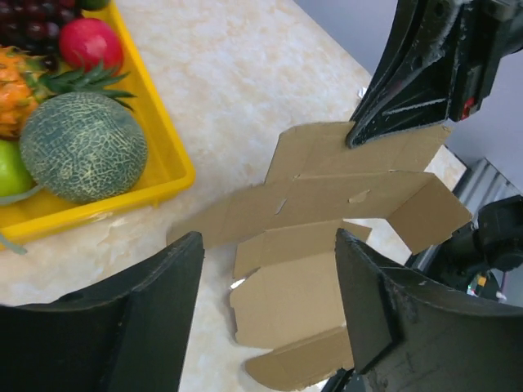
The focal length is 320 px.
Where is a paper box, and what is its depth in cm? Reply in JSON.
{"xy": [320, 184], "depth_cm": 30.3}
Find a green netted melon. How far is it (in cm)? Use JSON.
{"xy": [84, 144], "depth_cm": 29.2}
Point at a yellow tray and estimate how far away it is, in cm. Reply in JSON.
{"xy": [64, 216], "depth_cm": 31.0}
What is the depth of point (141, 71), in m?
0.422
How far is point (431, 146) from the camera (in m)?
0.307
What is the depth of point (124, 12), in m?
0.546
